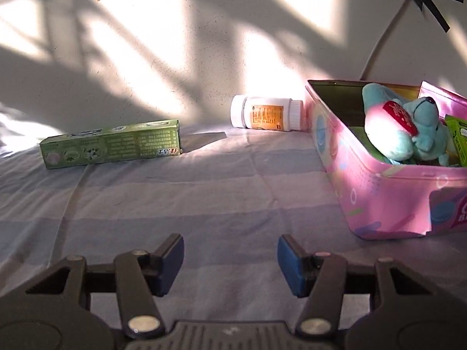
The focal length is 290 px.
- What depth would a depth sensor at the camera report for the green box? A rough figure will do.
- The photo places the green box at a depth of 0.36 metres.
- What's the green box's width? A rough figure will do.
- The estimated width of the green box is 0.04 metres.
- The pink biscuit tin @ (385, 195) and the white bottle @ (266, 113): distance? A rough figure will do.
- The actual distance between the pink biscuit tin and the white bottle is close to 0.25 metres.
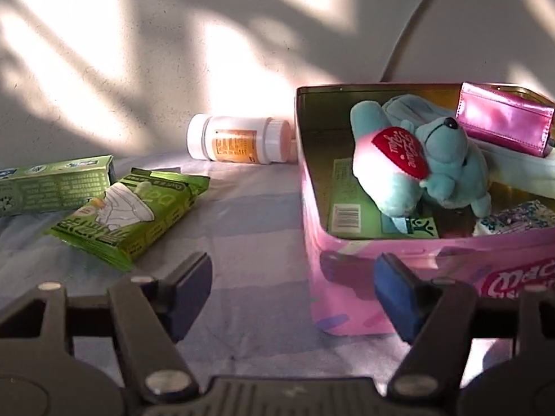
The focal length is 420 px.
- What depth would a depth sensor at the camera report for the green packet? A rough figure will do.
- The photo places the green packet at a depth of 0.32 metres.
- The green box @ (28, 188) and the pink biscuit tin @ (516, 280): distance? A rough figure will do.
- The actual distance between the green box and the pink biscuit tin is close to 0.41 metres.
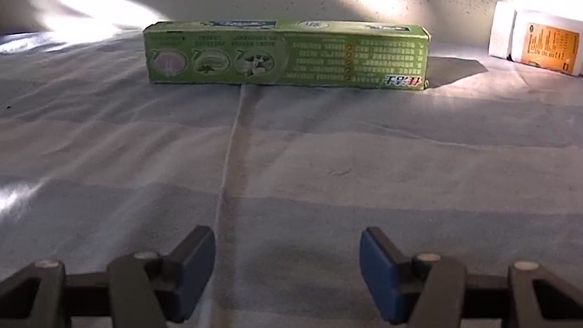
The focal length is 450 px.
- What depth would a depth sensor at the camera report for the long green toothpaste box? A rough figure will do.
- The photo places the long green toothpaste box at a depth of 0.30 metres.
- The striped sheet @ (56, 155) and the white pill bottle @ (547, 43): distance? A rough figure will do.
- The actual distance between the striped sheet and the white pill bottle is close to 0.38 metres.
